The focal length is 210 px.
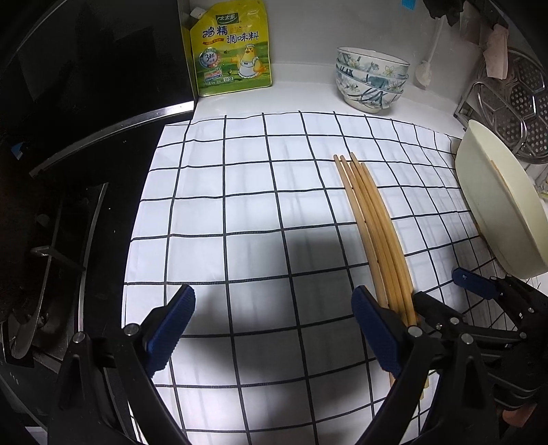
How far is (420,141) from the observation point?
0.817 feet

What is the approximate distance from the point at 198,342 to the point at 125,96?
1.151 feet

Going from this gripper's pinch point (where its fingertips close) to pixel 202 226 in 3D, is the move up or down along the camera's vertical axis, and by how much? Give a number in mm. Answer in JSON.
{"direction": "up", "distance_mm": 37}

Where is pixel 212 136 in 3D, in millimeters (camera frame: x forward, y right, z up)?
(216, -70, 106)

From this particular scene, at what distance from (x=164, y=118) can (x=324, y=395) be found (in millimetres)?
386

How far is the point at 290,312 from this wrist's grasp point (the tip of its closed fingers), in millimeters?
30

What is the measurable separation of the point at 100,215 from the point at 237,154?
17.3 centimetres

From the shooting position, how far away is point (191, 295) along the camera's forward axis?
0.351 feet

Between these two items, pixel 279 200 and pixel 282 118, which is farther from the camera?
pixel 282 118

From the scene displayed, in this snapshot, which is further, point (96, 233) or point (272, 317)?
point (96, 233)

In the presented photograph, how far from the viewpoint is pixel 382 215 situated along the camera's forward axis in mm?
183

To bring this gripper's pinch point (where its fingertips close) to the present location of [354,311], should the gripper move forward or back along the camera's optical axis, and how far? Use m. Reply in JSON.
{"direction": "back", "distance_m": 0.025}

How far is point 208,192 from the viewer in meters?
0.184

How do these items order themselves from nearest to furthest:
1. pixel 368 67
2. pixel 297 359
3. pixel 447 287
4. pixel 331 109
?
1. pixel 297 359
2. pixel 447 287
3. pixel 368 67
4. pixel 331 109

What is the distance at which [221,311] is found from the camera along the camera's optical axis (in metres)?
0.139

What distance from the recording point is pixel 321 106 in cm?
28.0

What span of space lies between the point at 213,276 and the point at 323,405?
0.128 metres

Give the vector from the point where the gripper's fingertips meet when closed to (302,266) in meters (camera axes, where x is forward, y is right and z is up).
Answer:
(0.028, 0.023, 0.006)

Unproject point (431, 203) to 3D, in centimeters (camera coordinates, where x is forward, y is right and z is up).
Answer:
(19.8, 18.9, 3.1)

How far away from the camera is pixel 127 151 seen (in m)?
0.227

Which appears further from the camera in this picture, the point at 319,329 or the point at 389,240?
the point at 389,240

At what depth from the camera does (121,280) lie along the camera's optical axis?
0.147 m

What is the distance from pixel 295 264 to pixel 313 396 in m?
0.104

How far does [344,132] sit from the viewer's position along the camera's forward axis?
0.765ft

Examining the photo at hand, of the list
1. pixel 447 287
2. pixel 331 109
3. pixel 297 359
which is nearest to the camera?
pixel 297 359

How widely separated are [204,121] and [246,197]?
129 mm

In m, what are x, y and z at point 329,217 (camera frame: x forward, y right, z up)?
(0.181, 0.050, 0.011)
